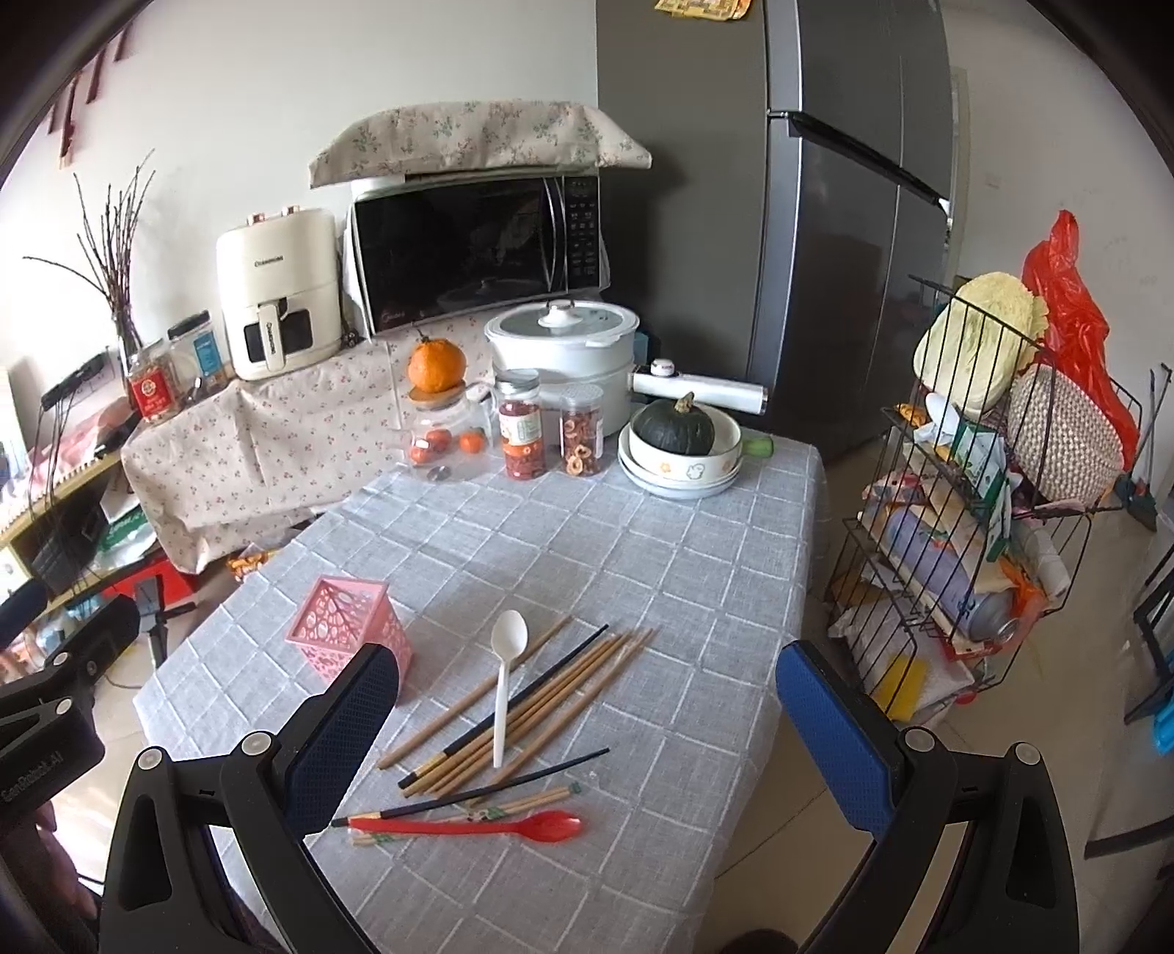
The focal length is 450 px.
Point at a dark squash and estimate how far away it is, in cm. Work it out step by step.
Position in the image: (666, 425)
Edges: (639, 437), (712, 420)
Apparent size = sqrt((712 - 639)^2 + (437 - 420)^2) = 75 px
Physical size: about 9.6 cm
Depth = focal length * physical size / apparent size = 450 * 9.6 / 75 = 57.6 cm
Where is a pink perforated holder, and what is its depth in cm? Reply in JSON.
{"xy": [344, 614], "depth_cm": 38.1}
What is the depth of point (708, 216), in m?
0.70
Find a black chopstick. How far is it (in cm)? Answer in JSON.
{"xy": [491, 789], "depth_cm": 30.2}
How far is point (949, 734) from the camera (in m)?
0.44
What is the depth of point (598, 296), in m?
0.86
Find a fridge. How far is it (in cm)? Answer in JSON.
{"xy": [772, 236], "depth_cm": 61.4}
